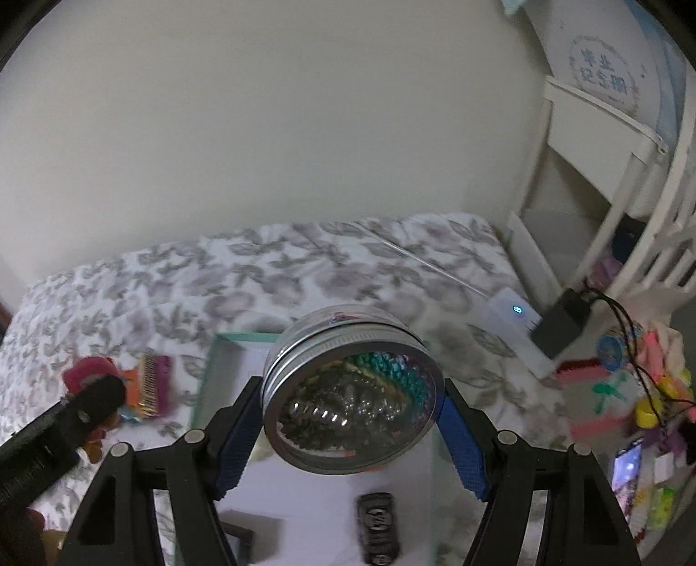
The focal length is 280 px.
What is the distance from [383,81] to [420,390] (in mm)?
371

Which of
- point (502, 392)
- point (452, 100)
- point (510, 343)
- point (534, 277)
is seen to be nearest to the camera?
point (502, 392)

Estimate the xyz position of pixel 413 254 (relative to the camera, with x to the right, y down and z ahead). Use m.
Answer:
(0.089, -0.039, 0.375)

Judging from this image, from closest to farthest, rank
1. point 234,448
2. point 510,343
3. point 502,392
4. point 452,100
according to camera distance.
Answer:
point 234,448 < point 502,392 < point 510,343 < point 452,100

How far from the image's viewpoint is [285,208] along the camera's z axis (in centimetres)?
43.0

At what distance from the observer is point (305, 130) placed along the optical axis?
1.135 feet

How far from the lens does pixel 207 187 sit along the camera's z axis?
1.288 feet

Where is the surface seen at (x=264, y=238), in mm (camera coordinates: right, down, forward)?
(-127, -70, 414)

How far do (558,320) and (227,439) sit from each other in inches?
10.88

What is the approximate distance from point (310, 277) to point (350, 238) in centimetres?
9.0

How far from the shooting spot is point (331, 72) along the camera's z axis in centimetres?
28.9

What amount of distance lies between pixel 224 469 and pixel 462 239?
1.355ft

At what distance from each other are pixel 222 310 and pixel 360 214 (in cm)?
25.4

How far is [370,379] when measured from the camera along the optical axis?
90mm

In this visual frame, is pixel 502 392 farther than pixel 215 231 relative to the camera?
No

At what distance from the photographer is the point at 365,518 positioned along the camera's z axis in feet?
0.523

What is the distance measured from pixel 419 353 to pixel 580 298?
0.743 feet

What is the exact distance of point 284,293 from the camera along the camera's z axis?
0.343 m

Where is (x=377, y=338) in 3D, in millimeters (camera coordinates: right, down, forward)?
(9, 17, 85)

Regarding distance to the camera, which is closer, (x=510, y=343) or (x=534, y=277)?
(x=510, y=343)

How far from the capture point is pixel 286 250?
0.394 meters

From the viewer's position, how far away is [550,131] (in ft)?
0.994
